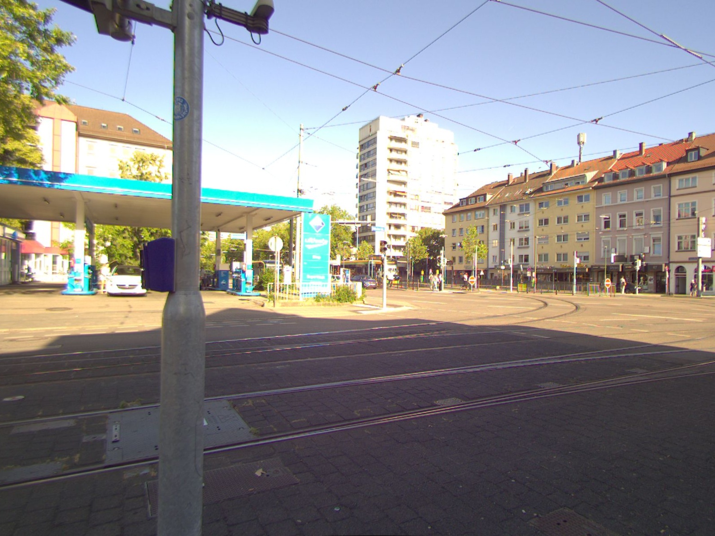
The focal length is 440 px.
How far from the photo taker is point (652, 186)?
55125 mm

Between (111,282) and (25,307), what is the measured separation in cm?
606

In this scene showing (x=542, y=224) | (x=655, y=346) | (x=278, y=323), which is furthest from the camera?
(x=542, y=224)

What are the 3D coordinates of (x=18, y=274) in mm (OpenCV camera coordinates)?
(-28852, 534, 38812)

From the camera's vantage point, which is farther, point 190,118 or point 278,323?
point 278,323

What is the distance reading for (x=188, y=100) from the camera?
1.61 meters

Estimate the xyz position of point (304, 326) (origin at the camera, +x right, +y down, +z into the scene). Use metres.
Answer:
(-1.31, 1.40, 10.96)

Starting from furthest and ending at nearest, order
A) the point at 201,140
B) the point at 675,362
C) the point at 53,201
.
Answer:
1. the point at 53,201
2. the point at 675,362
3. the point at 201,140

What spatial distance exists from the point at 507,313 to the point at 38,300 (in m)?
16.9

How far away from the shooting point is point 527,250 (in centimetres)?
7236

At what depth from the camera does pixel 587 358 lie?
7.10 m

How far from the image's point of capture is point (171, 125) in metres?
1.62

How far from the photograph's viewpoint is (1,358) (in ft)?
21.9

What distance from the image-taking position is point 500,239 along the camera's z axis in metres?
77.5

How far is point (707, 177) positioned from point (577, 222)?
56.0 feet

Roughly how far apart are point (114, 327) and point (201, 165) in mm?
11175

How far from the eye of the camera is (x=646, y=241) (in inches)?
2185

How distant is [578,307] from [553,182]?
57.2 meters

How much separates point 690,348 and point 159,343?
9.97 metres

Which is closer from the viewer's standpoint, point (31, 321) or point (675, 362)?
point (675, 362)

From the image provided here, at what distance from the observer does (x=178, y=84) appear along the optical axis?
1.59m

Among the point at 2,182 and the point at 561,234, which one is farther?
the point at 561,234

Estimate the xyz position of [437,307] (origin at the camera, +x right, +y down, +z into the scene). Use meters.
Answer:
(3.28, 1.57, 17.77)
